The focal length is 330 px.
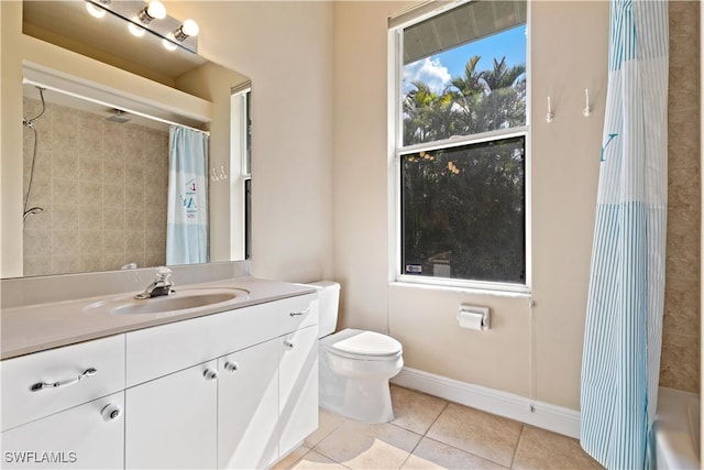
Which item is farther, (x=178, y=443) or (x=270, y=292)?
(x=270, y=292)

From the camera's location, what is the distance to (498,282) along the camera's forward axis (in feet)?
6.61

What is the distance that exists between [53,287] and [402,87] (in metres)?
2.27

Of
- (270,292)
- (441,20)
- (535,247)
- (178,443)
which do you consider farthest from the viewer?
(441,20)

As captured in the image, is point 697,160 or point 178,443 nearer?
point 178,443

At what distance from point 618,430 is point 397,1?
2.66m

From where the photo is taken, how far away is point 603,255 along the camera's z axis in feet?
4.53

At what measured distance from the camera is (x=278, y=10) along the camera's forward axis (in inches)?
83.1

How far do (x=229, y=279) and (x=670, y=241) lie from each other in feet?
7.10

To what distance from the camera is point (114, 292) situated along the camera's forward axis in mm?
1380

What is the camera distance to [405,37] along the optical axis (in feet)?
7.79

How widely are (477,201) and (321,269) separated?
1184mm

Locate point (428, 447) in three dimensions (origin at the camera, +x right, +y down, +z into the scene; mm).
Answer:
(383, 1064, 1644)

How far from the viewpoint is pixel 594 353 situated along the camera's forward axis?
4.63 ft

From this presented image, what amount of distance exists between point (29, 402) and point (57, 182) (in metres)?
0.85

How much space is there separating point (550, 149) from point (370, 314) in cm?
154

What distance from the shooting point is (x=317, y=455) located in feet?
5.20

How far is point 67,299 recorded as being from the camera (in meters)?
1.26

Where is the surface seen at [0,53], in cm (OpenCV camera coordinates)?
(-121, -62, 113)

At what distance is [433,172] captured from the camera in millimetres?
2266

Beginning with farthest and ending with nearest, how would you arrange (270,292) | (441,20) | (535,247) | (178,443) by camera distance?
(441,20), (535,247), (270,292), (178,443)

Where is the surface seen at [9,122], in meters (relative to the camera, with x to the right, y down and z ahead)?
(-1.20, -0.39, 1.15)

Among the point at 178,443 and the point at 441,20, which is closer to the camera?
the point at 178,443
